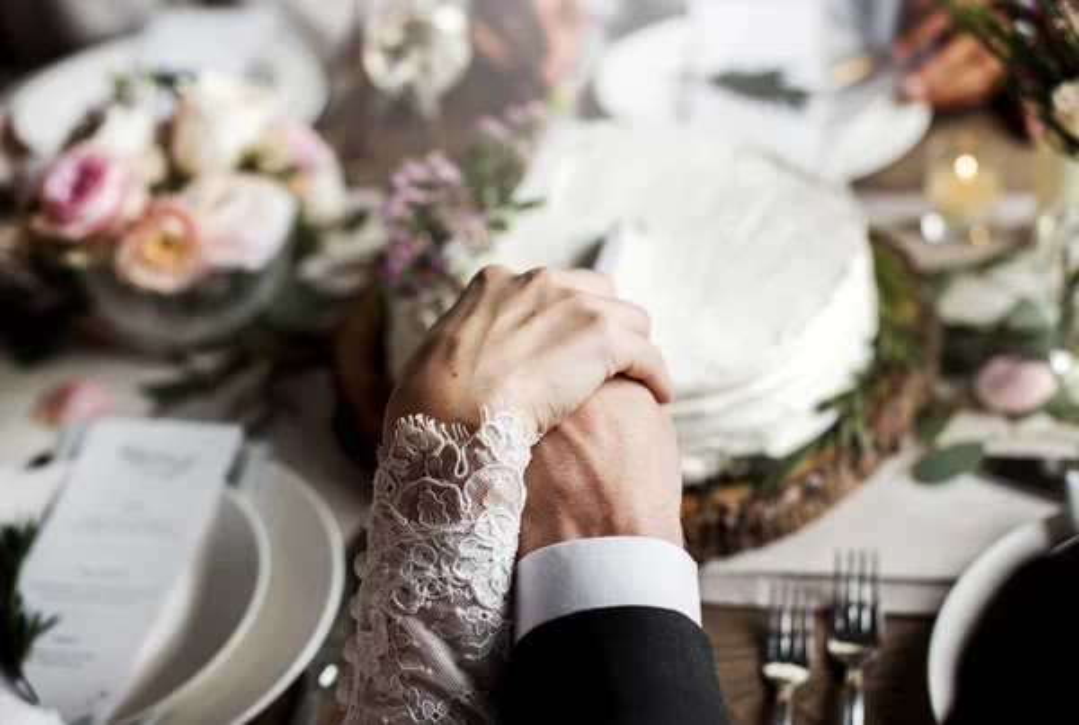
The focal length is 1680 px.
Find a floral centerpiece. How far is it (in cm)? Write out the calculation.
Pixel: (182, 207)
Endpoints: (20, 247), (337, 164)
Size in the image = sqrt((337 - 20)**2 + (247 - 164)**2) = 328 px
Real size ~ 21.8 cm
Depth = focal length * real size / size in the image = 1680 * 21.8 / 328 = 111.7 cm
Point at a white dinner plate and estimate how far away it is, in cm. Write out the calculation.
Pixel: (662, 81)
Endpoints: (597, 63), (914, 146)
Size in the image = sqrt((914 - 597)**2 + (146 - 63)**2) = 328 px
Real size ~ 25.4 cm
Depth = focal length * real size / size in the image = 1680 * 25.4 / 328 = 130.1 cm
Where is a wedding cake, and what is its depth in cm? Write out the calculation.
Pixel: (705, 277)
Endpoints: (533, 166), (856, 375)
Size in the image = sqrt((856 - 533)**2 + (375 - 166)**2) = 385 px
Real size ~ 23.5 cm
Depth = focal length * real size / size in the image = 1680 * 23.5 / 385 = 102.5 cm
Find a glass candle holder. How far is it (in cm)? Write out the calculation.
Pixel: (961, 189)
Endpoints: (957, 241), (964, 132)
Size in the image = sqrt((964 - 957)**2 + (241 - 132)**2) = 109 px
Real size ~ 7.9 cm
Depth = focal length * real size / size in the image = 1680 * 7.9 / 109 = 121.8 cm
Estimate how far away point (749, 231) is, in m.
1.048
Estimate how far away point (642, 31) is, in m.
1.378
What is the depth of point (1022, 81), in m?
1.038
